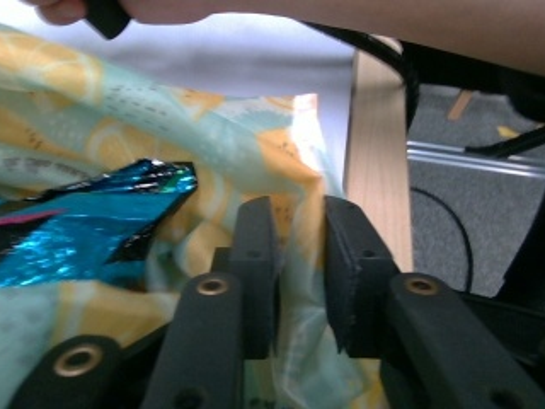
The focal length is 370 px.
Range to point (435, 178) in cm? Digits only.

111.1

is the camera less than 10 cm away from point (349, 261)
Write 1 for yes and 0 for no.

1

is point (407, 253) nearer to camera compared to point (246, 21)
Write 1 for yes and 0 for no.

1

what's the real distance point (435, 178) to point (407, 253)
Measure in cm. Digits only.

103.4

i need the depth for point (72, 142)
Measure in cm. Digits only.

14.9

How far does the camera sit from point (465, 224) in cm? Digits only.

102.2

How far away from the viewer does point (205, 309) sit in cm? Digits only.

6.4

